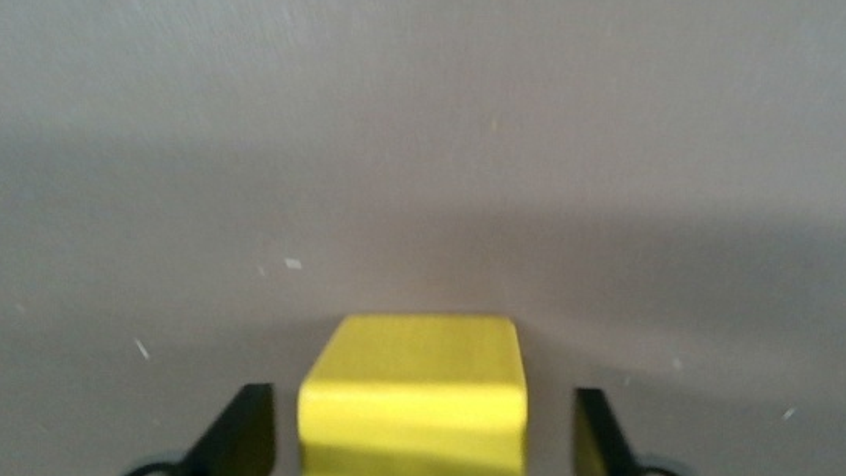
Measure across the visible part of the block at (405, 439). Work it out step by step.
Real span: about 4.8 cm
Edge pixels: (300, 439), (526, 439)
Span in the image = 526 - 300 = 226 px
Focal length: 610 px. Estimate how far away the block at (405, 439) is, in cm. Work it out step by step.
Distance = focal length * real span / span in the image = 610 * 4.8 / 226 = 13.0 cm
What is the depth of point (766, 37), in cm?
16.8
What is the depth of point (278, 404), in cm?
18.4
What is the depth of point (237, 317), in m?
0.18
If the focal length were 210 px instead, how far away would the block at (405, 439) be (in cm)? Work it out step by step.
Distance = focal length * real span / span in the image = 210 * 4.8 / 226 = 4.5 cm
